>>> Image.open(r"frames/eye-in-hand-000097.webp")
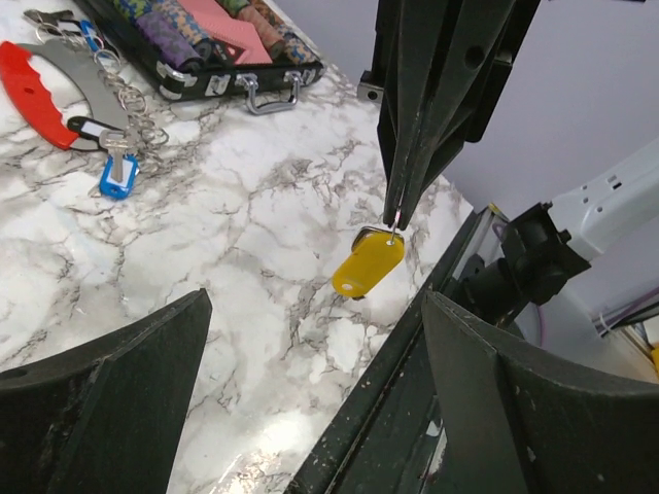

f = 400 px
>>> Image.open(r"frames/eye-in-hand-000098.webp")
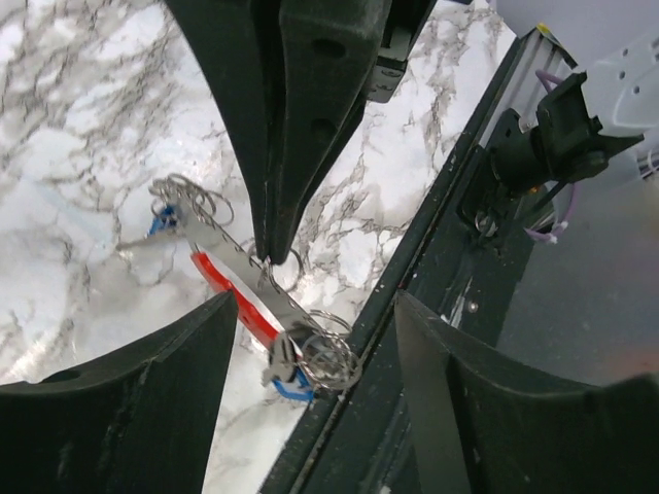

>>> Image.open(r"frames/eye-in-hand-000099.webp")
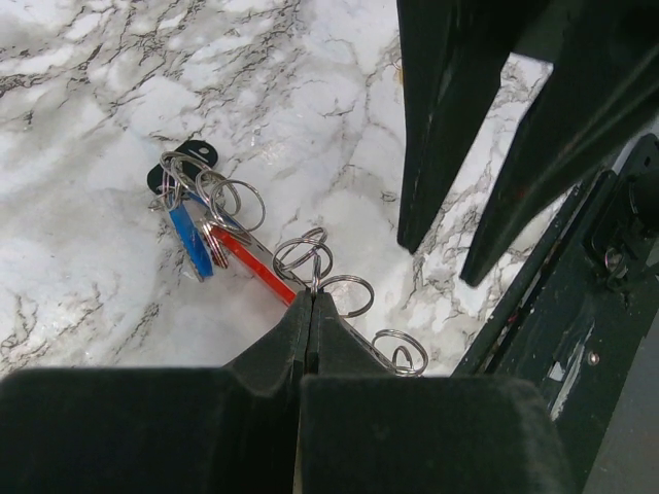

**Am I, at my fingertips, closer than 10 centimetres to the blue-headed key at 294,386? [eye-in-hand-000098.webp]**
Yep.

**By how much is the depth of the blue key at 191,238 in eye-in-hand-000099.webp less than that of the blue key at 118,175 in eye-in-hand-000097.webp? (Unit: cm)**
10.9

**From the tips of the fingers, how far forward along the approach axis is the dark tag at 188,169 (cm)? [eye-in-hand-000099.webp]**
10.0

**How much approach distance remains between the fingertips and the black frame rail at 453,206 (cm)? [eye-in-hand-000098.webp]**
24.5

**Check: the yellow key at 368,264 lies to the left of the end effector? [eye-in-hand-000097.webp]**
Nope.

